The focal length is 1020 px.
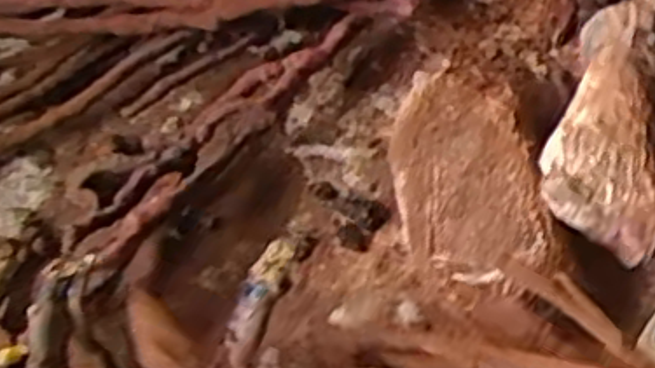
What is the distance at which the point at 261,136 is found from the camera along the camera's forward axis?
2.261 ft

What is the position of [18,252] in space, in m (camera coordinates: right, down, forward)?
(-0.190, 0.043, 0.666)

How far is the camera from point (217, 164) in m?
0.67

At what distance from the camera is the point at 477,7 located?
0.74 metres

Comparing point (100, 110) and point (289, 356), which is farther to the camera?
point (100, 110)

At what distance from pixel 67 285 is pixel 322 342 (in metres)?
0.16

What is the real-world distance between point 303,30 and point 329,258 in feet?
0.54

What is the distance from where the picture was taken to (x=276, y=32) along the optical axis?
70.5 centimetres

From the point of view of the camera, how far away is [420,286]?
654mm

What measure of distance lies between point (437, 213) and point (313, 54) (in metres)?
0.15

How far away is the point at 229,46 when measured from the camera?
693 millimetres

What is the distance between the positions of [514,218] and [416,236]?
60 mm

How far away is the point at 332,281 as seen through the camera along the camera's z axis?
660mm

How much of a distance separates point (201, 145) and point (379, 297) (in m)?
0.15

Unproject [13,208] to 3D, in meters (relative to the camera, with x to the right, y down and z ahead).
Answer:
(-0.202, 0.016, 0.698)

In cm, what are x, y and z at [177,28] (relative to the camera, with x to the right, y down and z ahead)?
(-9.5, -10.0, 67.5)

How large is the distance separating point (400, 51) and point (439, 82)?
81 mm

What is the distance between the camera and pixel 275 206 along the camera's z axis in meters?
0.69

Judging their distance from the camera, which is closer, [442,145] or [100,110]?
[442,145]

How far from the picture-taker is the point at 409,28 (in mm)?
737
